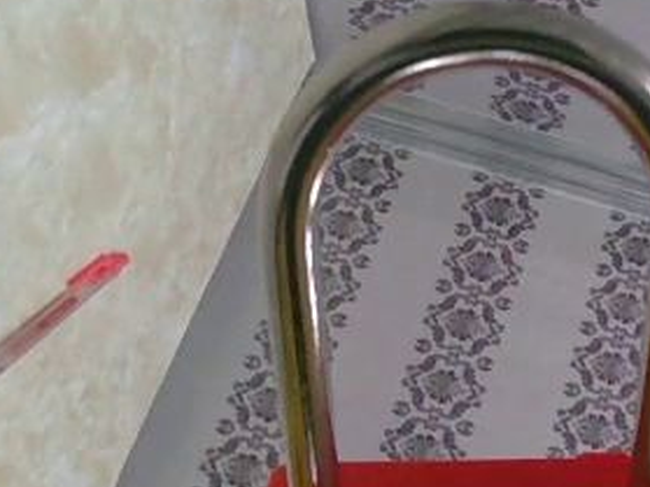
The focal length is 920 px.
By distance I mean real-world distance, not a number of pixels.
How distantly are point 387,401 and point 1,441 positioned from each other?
33.9 centimetres

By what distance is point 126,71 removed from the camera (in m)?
0.537

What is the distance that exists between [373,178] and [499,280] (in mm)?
155

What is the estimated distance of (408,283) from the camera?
32.18 inches

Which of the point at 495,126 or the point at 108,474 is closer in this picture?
the point at 108,474

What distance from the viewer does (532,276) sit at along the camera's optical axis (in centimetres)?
81.1

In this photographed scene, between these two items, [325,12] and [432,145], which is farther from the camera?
[432,145]

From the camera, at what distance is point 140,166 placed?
58.6cm

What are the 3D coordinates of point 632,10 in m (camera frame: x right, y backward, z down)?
(0.234, -0.682, -0.178)

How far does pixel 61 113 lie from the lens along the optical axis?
485 mm

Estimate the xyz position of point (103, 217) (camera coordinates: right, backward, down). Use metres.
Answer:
(-0.124, -0.556, -0.014)

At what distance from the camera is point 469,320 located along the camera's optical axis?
79.6 centimetres

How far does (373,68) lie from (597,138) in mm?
796

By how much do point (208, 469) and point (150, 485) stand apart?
46mm

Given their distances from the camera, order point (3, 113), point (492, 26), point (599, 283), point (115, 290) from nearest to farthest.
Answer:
1. point (492, 26)
2. point (3, 113)
3. point (115, 290)
4. point (599, 283)

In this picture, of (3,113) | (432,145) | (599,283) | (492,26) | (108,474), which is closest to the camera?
(492,26)

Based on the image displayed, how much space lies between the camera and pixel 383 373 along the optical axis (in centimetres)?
77.9

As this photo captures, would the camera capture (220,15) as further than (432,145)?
No

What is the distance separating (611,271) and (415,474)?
766mm

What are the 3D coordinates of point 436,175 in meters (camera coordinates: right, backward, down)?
(0.107, -0.865, -0.063)

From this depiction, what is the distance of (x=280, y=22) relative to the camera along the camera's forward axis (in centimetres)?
75.1

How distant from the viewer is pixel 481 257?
2.702 feet

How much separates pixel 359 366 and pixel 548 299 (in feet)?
0.586
